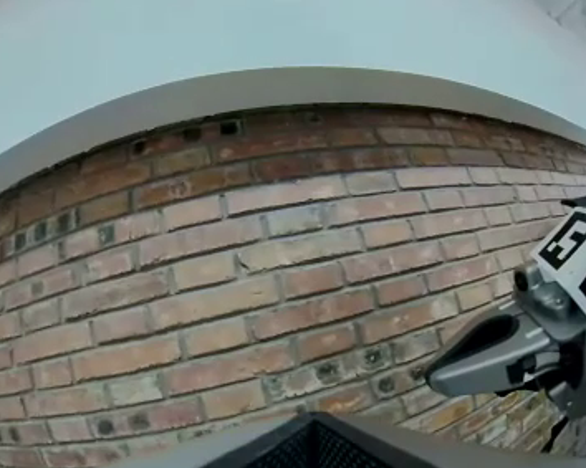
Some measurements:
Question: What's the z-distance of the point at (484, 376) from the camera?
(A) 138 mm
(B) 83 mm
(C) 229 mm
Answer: A

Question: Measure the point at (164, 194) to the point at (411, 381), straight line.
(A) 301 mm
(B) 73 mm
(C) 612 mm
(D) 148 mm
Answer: C

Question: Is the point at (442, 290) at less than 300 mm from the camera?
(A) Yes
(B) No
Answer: B

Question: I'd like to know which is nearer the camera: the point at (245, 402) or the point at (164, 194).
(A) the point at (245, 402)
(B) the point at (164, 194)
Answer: A

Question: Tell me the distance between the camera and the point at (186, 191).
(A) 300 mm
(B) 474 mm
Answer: B

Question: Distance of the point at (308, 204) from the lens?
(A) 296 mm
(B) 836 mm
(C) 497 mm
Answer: C

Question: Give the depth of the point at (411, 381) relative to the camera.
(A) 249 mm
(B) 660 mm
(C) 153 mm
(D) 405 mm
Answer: D

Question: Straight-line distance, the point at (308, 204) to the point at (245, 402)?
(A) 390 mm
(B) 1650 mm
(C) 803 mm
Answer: A

